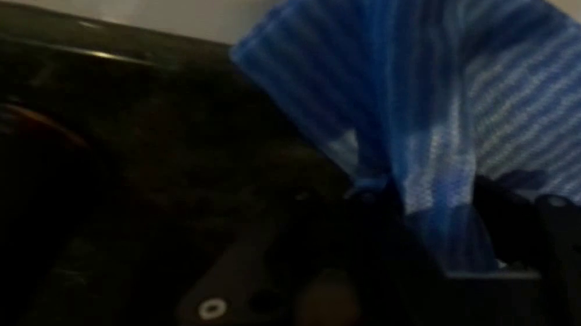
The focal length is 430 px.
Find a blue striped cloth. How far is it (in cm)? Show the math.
Location: (438, 78)
Opposite edges: (398, 188), (562, 12)
Size in pixels = √((562 - 398)² + (188 - 12)²) = 241 px
True size ≈ 8.1 cm
Distance from the camera = focal length · true size / size in pixels = 430 · 8.1 / 241 = 14.5 cm
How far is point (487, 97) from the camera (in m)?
0.153
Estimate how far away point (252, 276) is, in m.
0.094
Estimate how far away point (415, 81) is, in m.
0.135
